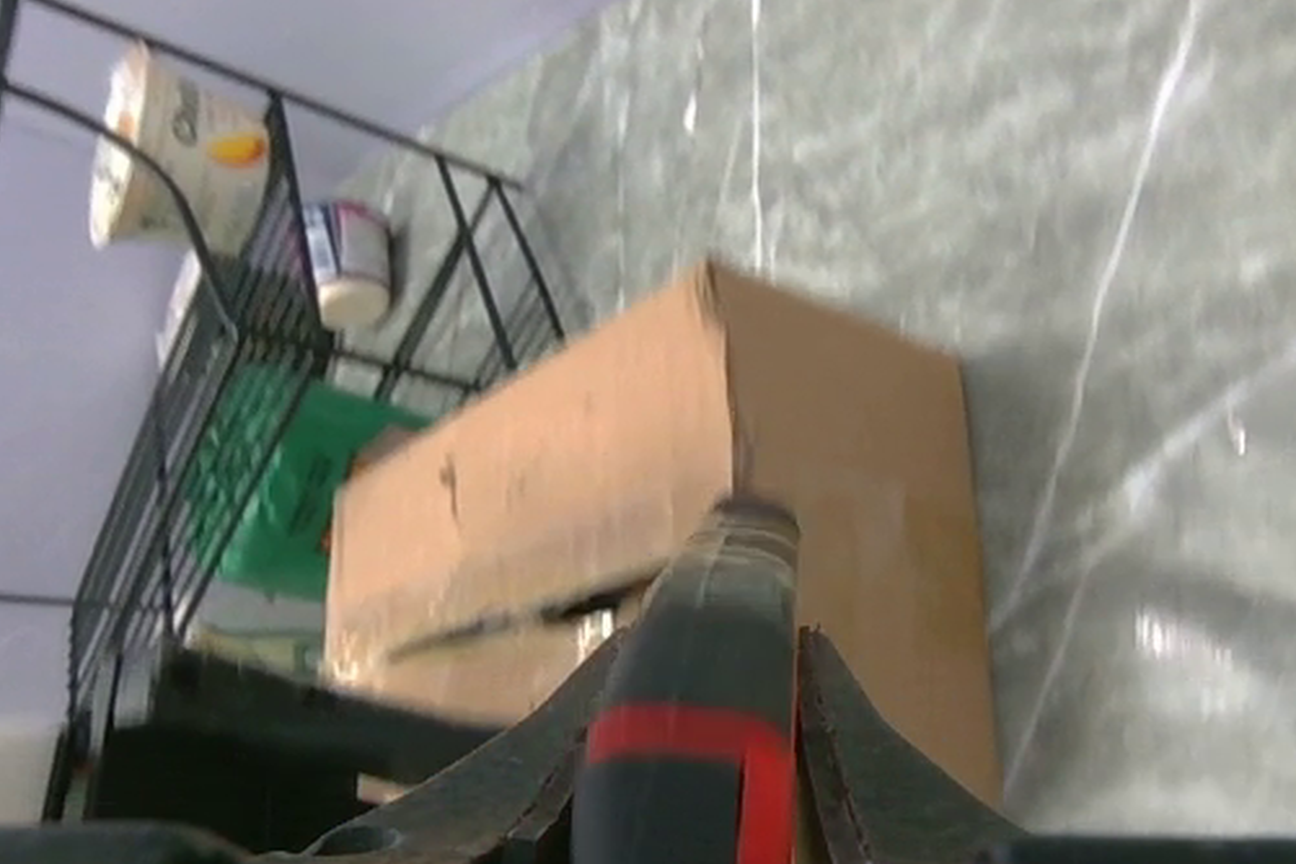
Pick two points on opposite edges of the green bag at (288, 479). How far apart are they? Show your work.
Physical span ≈ 10.6 cm
Edges: (236, 584), (333, 390)
Span in pixels = √((333 - 236)² + (584 - 390)²) = 217 px
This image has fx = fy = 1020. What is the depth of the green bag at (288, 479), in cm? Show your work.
Depth = focal length · physical span / span in pixels = 1020 · 10.6 / 217 = 49.8 cm
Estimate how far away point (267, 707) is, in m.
0.257
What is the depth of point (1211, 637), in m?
0.263
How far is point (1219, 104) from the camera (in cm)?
28.1
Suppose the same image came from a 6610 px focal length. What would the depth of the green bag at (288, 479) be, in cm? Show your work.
Depth = focal length · physical span / span in pixels = 6610 · 10.6 / 217 = 322.9 cm
